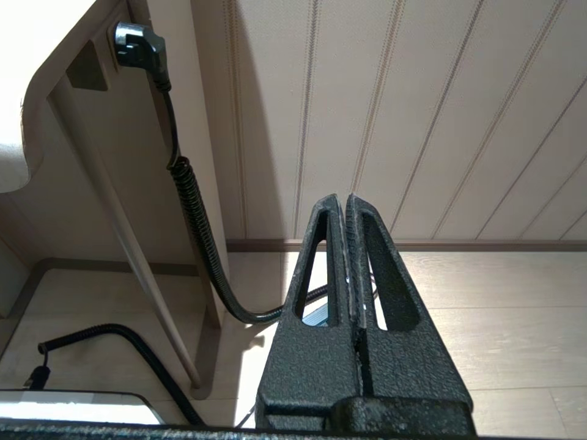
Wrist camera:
the spot at <318, 130> depth - 0.805 metres.
measured depth of the spot at <364, 27> - 0.624 metres.
camera range to the spot at <243, 97> - 0.735 metres.
distant one of the spot at <525, 98>, the spot at <443, 205> - The spot at <443, 205>.
the spot at <363, 127> compared to the spot at <495, 328>, nearer - The spot at <363, 127>.
